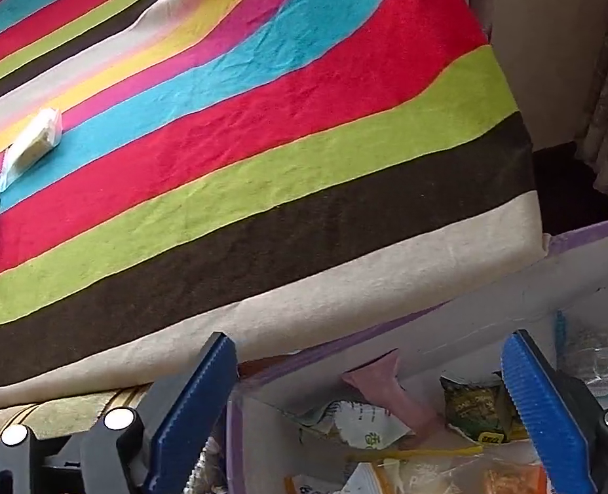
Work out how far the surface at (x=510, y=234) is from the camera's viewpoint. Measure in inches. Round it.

7

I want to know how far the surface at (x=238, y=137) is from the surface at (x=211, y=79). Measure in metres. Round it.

0.08

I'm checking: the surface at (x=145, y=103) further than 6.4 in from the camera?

yep

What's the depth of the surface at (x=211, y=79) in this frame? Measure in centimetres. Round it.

29

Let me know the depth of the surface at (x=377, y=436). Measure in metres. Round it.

0.22

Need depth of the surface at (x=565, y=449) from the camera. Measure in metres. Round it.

0.06

